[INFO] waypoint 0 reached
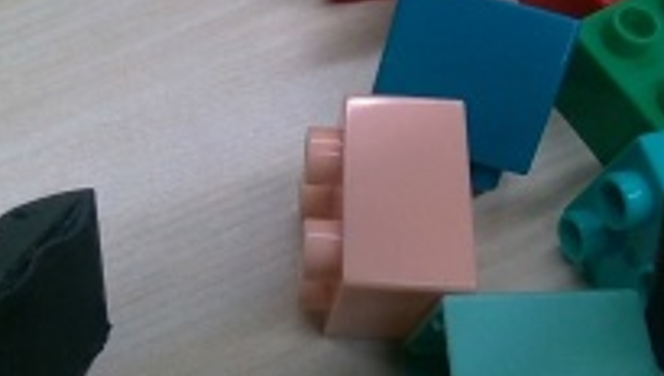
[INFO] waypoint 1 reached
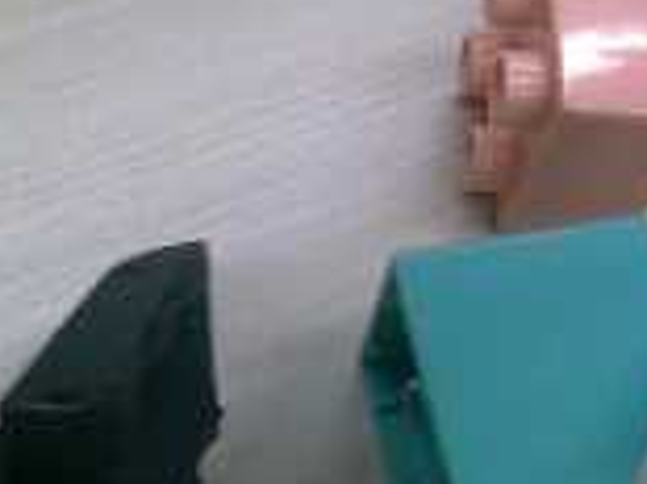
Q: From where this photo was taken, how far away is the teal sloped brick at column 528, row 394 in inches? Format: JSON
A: {"answer_in": 3.1}
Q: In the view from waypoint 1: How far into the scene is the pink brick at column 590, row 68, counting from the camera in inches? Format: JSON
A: {"answer_in": 4.1}
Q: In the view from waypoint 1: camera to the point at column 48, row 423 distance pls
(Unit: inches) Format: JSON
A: {"answer_in": 2.6}
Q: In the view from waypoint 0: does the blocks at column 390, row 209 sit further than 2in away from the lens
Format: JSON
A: {"answer": true}
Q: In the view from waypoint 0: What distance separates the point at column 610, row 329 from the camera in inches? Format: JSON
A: {"answer_in": 3.8}
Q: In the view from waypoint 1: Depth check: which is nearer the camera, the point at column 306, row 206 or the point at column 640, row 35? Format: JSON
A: {"answer": "point at column 640, row 35"}
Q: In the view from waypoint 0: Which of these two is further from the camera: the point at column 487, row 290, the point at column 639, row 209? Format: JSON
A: {"answer": "point at column 487, row 290"}
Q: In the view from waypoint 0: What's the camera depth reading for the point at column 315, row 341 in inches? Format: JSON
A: {"answer_in": 5.0}
